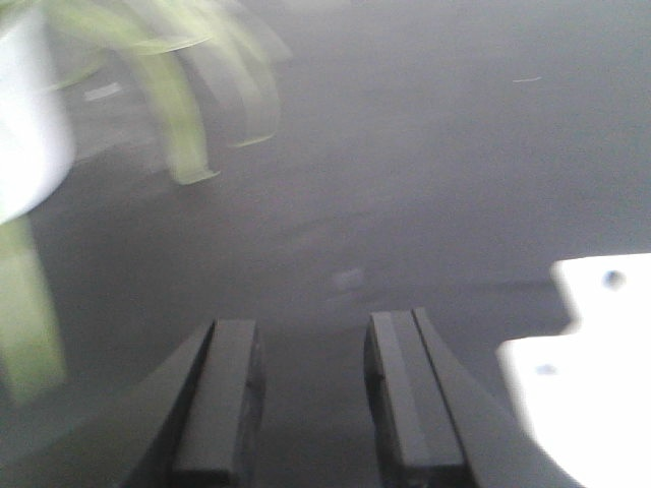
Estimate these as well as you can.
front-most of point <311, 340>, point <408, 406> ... point <408, 406>
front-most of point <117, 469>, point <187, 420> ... point <117, 469>
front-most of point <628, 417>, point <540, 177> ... point <628, 417>
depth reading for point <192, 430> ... 8.1 cm
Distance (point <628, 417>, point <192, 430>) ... 27.9 cm
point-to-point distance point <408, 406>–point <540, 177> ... 36.4 cm
